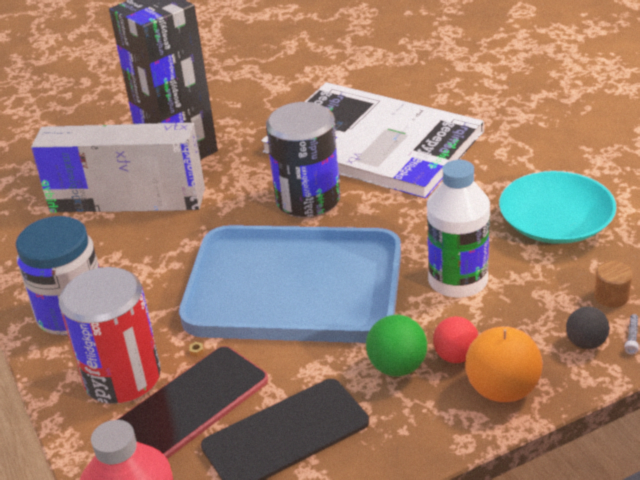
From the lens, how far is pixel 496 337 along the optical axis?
0.959m

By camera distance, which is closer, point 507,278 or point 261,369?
point 261,369

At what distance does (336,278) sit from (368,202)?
5.43 inches

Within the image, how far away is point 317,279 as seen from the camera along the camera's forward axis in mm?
1131

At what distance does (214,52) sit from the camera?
5.057 feet

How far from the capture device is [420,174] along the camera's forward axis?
4.070 feet

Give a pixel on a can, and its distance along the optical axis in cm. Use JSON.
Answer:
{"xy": [303, 159], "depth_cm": 116.7}

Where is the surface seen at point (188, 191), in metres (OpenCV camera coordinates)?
(-0.148, -0.054, 1.232)

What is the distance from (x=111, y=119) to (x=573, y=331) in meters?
0.692

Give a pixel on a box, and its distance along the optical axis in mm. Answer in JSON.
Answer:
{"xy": [164, 66], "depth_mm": 1229}

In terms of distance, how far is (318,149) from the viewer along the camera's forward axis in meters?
1.165

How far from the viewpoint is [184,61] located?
1.245 meters

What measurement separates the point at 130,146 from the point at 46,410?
321mm

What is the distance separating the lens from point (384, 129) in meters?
1.320

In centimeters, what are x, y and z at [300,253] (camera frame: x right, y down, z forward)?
(-2.1, 1.4, 116.7)

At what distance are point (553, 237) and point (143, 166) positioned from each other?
0.451 metres

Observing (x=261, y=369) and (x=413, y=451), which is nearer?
(x=413, y=451)

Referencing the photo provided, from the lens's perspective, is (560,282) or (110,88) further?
(110,88)

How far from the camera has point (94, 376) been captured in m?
0.993
